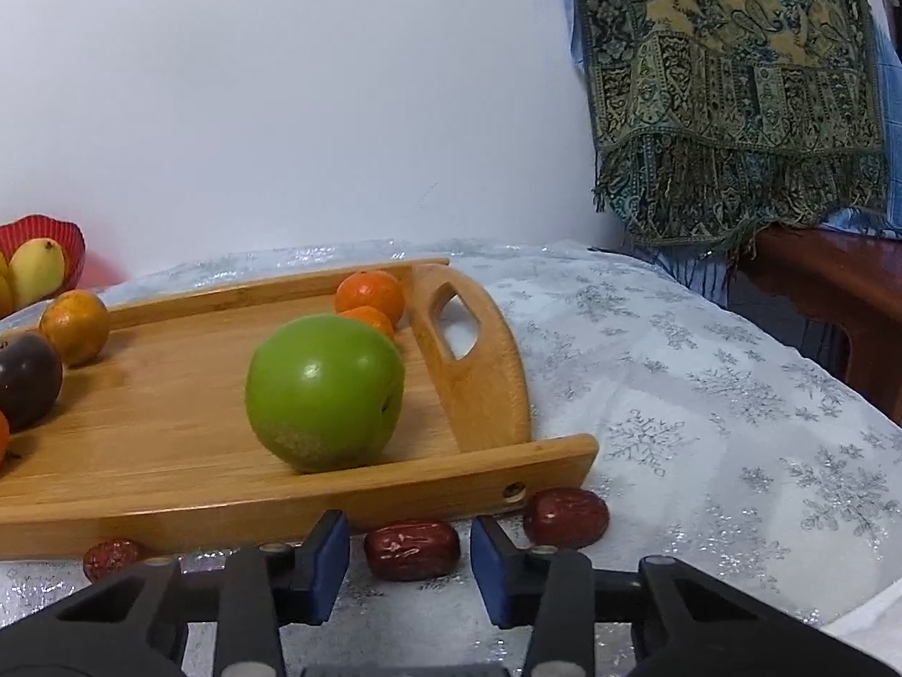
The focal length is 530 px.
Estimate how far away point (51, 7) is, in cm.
47.7
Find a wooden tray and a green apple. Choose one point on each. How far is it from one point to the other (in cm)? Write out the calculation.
Wooden tray: at (145, 450), depth: about 22.8 cm
Green apple: at (327, 376), depth: about 17.7 cm
Difference in the image plane: about 10.2 cm
Depth difference = 22.8 - 17.7 = 5.1 cm
Total distance = sqrt(difference in the image plane^2 + depth difference^2) = sqrt(10.2^2 + 5.1^2) = 11.4 cm
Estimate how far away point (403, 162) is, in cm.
67.4
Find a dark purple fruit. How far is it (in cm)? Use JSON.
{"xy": [18, 376], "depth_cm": 23.7}
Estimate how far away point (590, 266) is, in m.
0.506
